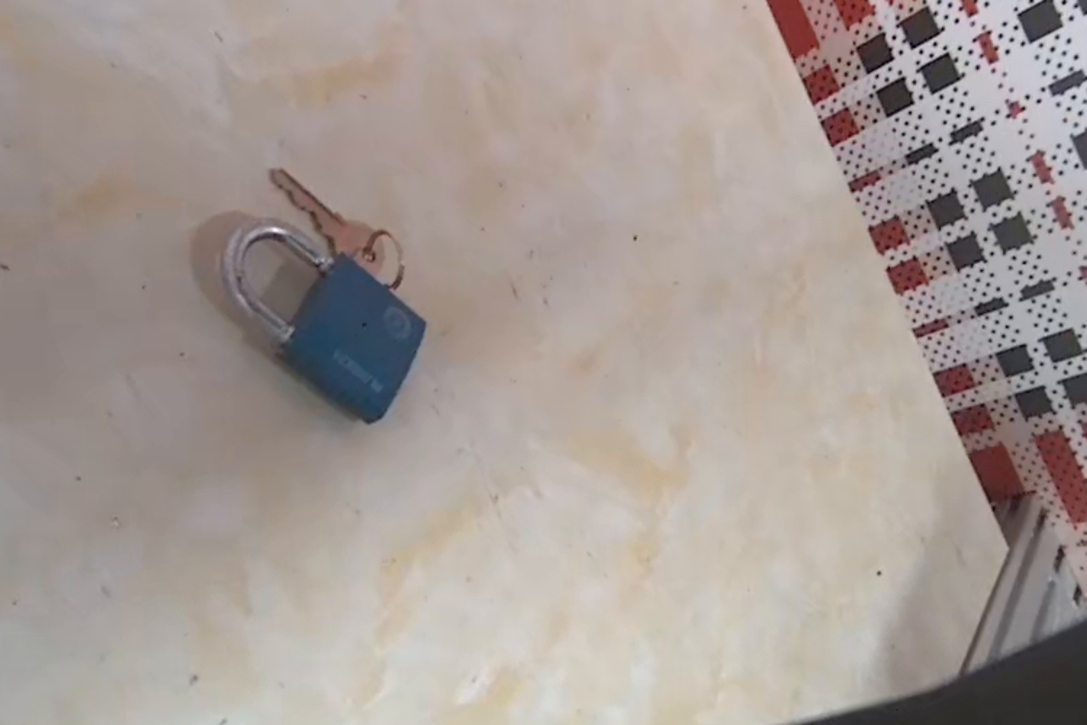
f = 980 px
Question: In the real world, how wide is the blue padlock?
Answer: 0.036m

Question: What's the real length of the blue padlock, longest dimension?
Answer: 0.062m

